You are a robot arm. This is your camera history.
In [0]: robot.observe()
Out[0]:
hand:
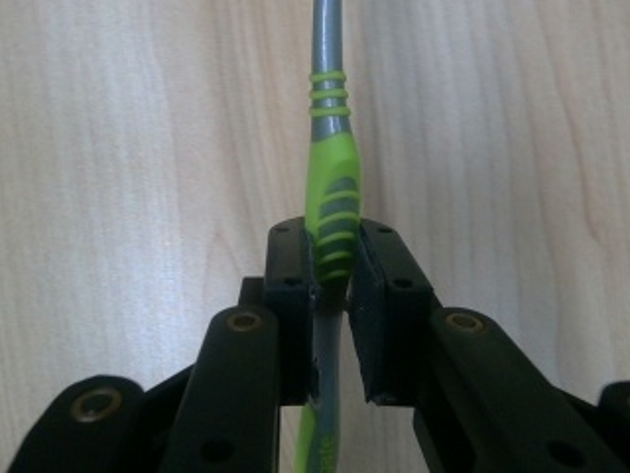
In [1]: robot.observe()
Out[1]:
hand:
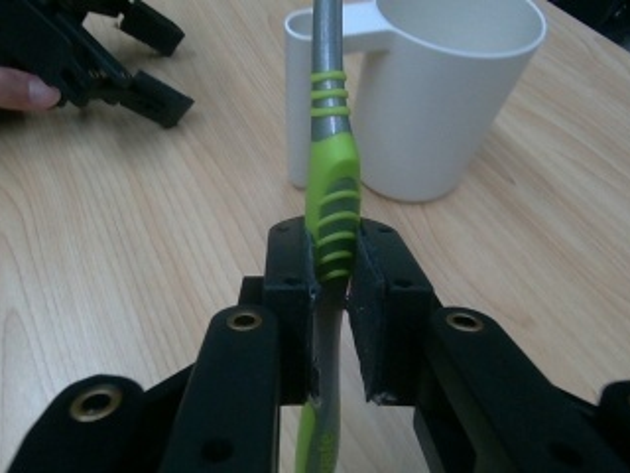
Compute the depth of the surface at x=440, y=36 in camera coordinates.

233 mm

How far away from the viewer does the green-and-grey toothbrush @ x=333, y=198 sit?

93 mm

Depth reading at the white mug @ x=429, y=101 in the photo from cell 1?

193 mm

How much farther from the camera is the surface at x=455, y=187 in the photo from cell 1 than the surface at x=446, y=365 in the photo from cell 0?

196 mm

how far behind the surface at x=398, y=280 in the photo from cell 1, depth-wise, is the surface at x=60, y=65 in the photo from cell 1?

131 mm

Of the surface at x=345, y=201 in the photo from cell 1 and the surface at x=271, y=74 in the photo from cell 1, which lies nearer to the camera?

the surface at x=345, y=201 in the photo from cell 1

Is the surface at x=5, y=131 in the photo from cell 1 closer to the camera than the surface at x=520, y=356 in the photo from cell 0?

no

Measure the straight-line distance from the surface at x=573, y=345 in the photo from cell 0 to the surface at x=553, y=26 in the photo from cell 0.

111 mm

